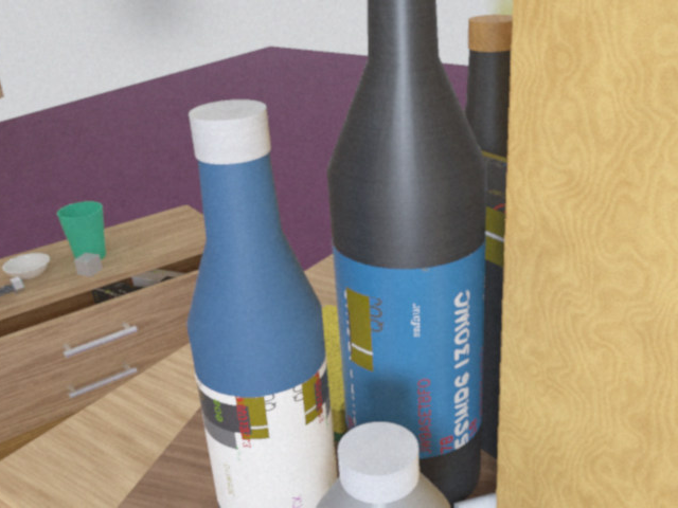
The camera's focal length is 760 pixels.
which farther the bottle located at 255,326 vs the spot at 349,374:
the spot at 349,374
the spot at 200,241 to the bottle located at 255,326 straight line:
47.7in
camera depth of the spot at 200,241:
59.1in
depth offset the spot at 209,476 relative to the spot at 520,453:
3.9in
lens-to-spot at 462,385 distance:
15.0in
